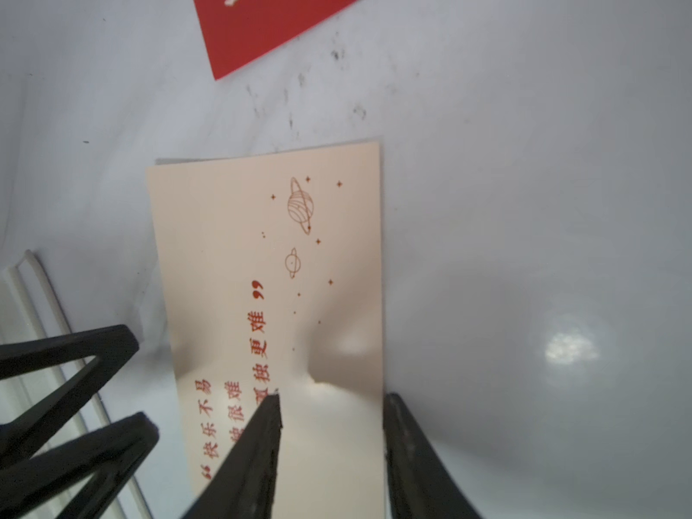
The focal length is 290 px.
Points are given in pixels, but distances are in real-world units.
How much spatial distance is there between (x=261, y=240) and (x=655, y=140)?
106mm

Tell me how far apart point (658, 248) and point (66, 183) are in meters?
0.218

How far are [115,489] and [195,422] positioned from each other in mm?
49

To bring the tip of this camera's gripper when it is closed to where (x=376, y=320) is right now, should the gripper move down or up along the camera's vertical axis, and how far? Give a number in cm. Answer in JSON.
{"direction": "up", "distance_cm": 2.9}

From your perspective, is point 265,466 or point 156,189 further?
point 156,189

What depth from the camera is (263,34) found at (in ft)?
0.286

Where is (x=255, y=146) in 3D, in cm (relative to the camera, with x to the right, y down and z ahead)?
(-3.1, -3.6, 9.7)

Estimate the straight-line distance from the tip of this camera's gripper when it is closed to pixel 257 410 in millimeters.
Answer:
24

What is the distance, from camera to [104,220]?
12.8cm

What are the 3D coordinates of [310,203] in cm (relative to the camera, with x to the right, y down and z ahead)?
(-1.2, -1.7, 9.5)

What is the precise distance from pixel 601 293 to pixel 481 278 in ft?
0.087

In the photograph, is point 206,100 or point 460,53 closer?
point 460,53

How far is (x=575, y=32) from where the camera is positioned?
66 millimetres

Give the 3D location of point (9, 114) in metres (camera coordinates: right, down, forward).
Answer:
(-0.176, -0.070, 0.138)

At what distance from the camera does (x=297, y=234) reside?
99 mm

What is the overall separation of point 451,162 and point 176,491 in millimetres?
194

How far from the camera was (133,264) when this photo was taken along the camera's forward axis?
0.128 meters

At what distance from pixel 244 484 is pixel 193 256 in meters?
0.080

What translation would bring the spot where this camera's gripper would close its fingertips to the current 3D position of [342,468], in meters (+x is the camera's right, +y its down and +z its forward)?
(0.004, 0.027, 0.016)

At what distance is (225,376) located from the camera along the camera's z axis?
12.3 centimetres

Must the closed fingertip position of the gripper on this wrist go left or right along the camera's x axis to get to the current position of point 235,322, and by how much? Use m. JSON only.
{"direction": "left", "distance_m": 0.040}

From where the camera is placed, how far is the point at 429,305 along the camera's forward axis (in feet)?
0.295

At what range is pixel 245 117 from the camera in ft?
0.314

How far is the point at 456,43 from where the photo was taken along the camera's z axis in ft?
0.241
